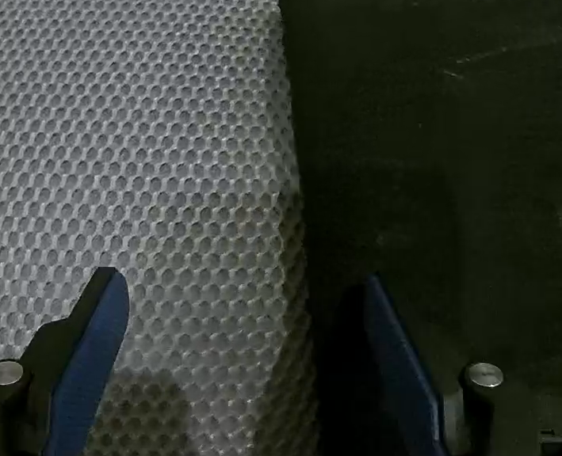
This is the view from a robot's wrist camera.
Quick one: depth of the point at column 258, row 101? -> I'd estimate 178 mm.
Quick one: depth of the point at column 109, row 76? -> I'd estimate 167 mm.
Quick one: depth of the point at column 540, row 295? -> I'd estimate 148 mm.
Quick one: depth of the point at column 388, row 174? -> I'd estimate 161 mm.
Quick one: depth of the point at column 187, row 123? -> I'd estimate 167 mm.
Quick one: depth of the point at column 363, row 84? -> I'd estimate 172 mm.
